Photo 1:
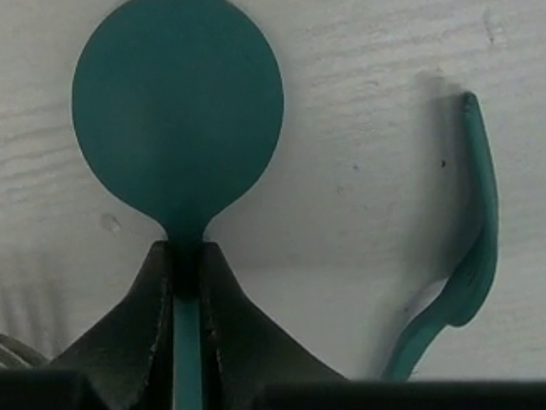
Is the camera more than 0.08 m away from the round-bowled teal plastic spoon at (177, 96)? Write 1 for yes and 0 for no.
1
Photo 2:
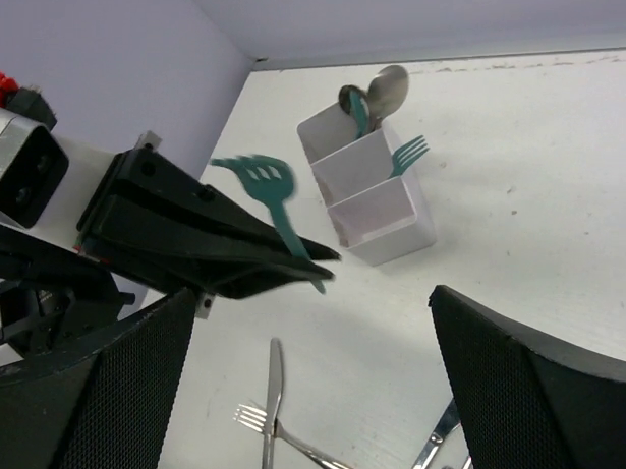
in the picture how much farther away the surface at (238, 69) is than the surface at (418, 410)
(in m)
0.441 m.
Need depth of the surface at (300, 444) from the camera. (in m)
0.473 m.
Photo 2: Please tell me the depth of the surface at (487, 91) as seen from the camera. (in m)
0.505 m.
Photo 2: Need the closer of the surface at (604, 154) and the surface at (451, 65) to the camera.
The surface at (604, 154).
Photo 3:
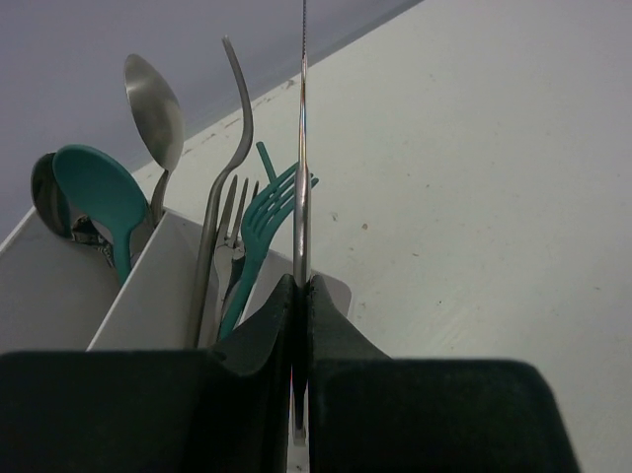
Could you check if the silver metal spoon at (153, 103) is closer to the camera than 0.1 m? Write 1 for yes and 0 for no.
0
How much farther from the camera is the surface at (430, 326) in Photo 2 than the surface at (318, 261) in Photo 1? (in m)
0.283 m.
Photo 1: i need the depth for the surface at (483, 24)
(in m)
0.134 m.
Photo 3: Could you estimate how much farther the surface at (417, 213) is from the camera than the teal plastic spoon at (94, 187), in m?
0.153 m.
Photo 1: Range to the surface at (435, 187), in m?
0.150 m.
